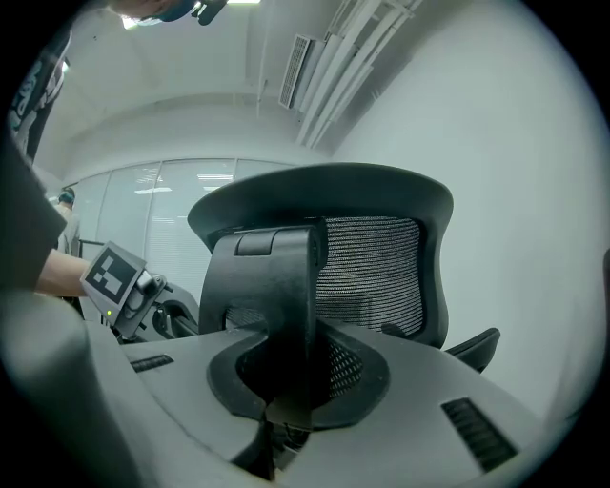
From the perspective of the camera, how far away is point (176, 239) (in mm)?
1364

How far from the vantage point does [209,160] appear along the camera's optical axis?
1.522 meters

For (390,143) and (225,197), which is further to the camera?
(390,143)

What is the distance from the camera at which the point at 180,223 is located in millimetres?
1387

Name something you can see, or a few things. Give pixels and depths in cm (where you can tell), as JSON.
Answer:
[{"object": "backrest", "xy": [376, 267]}, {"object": "black support bracket", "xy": [271, 285], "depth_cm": 7.8}]

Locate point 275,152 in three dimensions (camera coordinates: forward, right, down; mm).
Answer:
(1792, -405, -1249)

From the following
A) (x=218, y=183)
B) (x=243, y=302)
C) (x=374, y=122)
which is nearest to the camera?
(x=243, y=302)

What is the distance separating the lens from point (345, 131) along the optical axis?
1.645 m

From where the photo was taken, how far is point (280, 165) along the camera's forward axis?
1.806 m

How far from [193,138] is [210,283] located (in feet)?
8.225

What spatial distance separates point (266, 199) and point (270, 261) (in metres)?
0.044

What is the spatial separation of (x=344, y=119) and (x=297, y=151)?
2.705 feet

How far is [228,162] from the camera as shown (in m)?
1.598

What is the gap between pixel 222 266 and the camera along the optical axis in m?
0.088

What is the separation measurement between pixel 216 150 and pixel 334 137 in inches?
68.41

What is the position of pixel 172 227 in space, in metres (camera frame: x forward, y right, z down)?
(1.356, -1.575, -0.183)

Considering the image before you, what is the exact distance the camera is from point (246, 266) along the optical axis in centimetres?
8.5

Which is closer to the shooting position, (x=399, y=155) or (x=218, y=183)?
(x=399, y=155)
